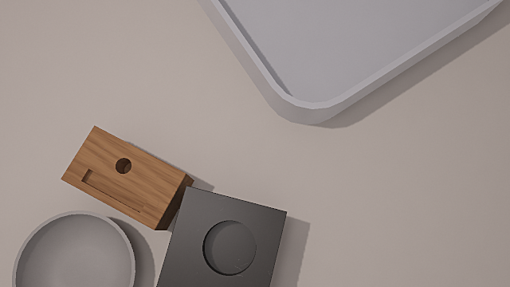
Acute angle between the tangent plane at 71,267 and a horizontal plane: 0 deg
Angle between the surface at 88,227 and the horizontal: 38 deg
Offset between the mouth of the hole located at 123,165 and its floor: 2 centimeters
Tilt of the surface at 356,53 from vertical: 90 deg
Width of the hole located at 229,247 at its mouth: 4 centimeters
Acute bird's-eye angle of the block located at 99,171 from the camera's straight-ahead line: 64 deg
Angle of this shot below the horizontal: 77 deg
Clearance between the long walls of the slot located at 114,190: 1 centimeter
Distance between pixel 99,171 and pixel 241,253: 13 centimeters
